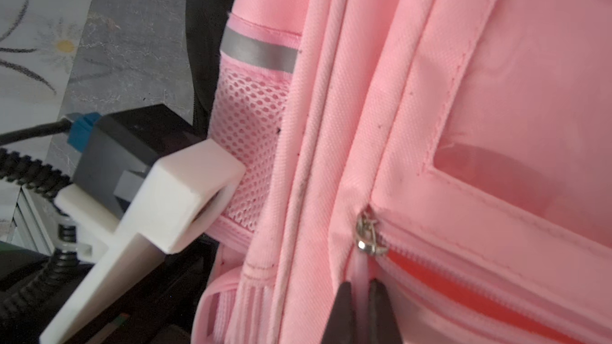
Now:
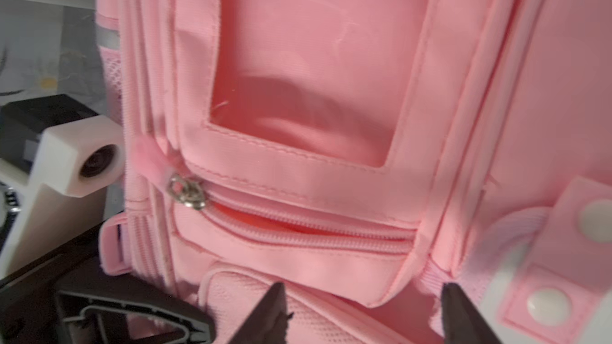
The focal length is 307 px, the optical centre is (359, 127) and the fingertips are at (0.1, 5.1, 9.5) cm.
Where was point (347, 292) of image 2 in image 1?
out of view
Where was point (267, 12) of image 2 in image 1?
[537, 45]
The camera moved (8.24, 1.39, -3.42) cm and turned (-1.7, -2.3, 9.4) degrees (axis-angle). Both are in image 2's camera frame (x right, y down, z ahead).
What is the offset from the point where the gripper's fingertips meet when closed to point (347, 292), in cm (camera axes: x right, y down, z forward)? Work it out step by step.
In image 1: out of view, so can't triangulate
Estimated depth: about 12.7 cm
Right of the camera: about -0.5 cm
Down from the camera: about 6.4 cm
From the fingertips = (right, down, depth) - fingertips = (-0.5, 6.4, 12.7) - (0.1, 5.1, 9.5) = (-0.6, 1.3, 3.2) cm
Is that point where the fingertips would close? no
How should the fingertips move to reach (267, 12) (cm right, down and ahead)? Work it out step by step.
In image 1: (537, 45)
Lens distortion: small
Corrected for the turn = (537, 45) rotated by (1.7, 2.3, -9.4) degrees = (538, 3)
Shift in x = 538 - 267 = 271 px
Pixels from centre = 538 - 359 = 179 px
Depth = (focal length * move right - pixels from centre * move ahead) / shift = (307 * 8.24 - 179 * (-3.42)) / 271 = (2529.68 - (-612.18)) / 271 = 3141.86 / 271 = 11.6 cm
Right of the camera: about -3.5 cm
Down from the camera: about -4.1 cm
From the fingertips = (right, down, depth) - fingertips = (-3.5, -4.1, 11.6) - (0.1, 5.1, 9.5) = (-3.6, -9.2, 2.1) cm
Is that point where the fingertips would close? no
